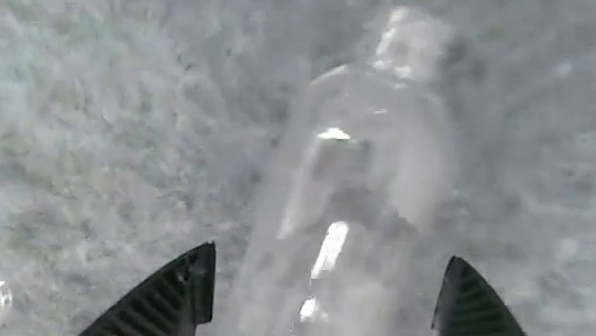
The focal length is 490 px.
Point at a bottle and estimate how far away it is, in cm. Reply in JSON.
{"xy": [360, 179], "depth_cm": 15.7}
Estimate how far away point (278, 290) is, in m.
0.17
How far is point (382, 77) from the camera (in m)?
0.15
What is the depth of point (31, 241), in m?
0.16
